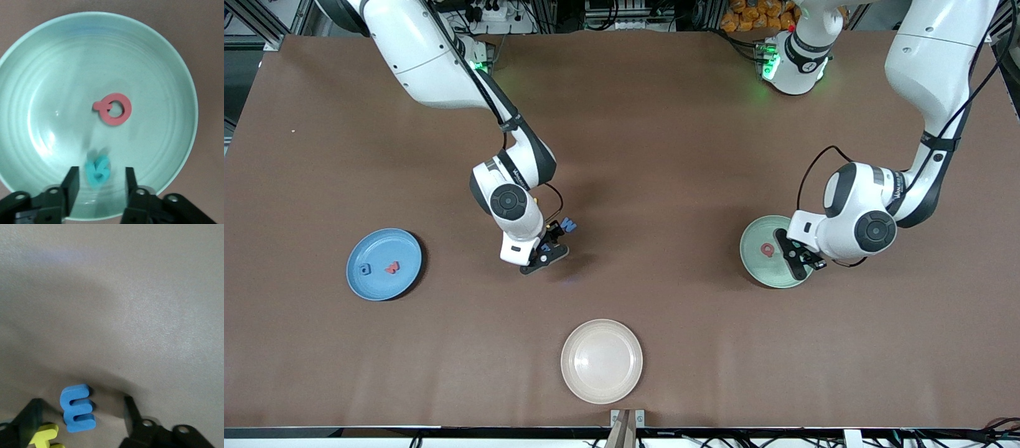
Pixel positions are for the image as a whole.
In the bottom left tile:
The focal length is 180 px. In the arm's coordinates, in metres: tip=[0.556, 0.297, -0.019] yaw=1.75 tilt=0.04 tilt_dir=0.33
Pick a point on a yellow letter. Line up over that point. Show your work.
Yellow letter: pixel (43, 436)
Where the gripper would land: (82, 402)
Error right in the image ~ -0.031 m
Error up in the image ~ -0.018 m
Image right, in the arm's axes = (cos(yaw), sin(yaw)) = (cos(1.75), sin(1.75)) = (-0.178, 0.984)
Image up, in the arm's axes = (-sin(yaw), cos(yaw)) = (-0.984, -0.178)
Move = error right * image right + error up * image up = -0.031 * (-0.178, 0.984) + (-0.018) * (-0.984, -0.178) = (0.023, -0.027) m
Goal = tip + move = (0.556, 0.297) + (0.023, -0.027) = (0.579, 0.270) m
Distance to move = sqrt(0.023**2 + (-0.027)**2) = 0.035 m
Lined up to begin with (within 0.02 m)? 0.035 >= 0.02, so no
